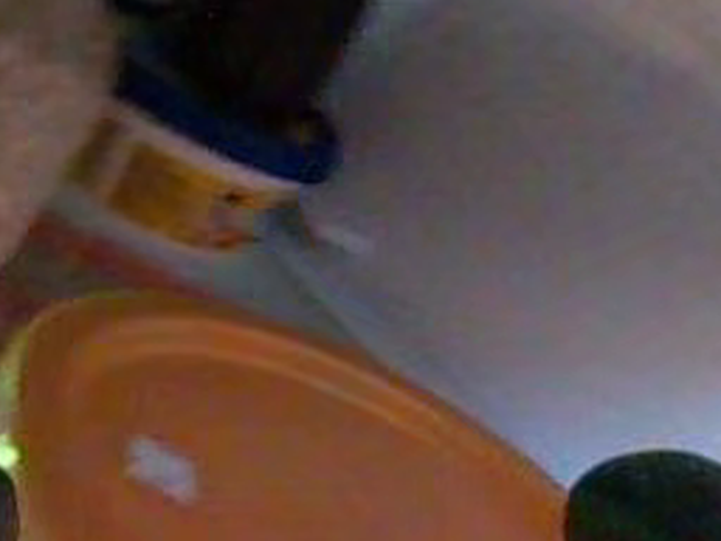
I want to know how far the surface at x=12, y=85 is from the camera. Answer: approximately 12.2in
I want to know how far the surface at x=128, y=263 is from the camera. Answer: approximately 15.2in
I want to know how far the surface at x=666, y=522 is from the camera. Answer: approximately 3.5in
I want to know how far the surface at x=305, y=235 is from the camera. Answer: approximately 18.2in
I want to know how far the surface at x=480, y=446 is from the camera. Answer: approximately 11.3in
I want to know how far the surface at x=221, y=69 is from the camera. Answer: approximately 16.0in
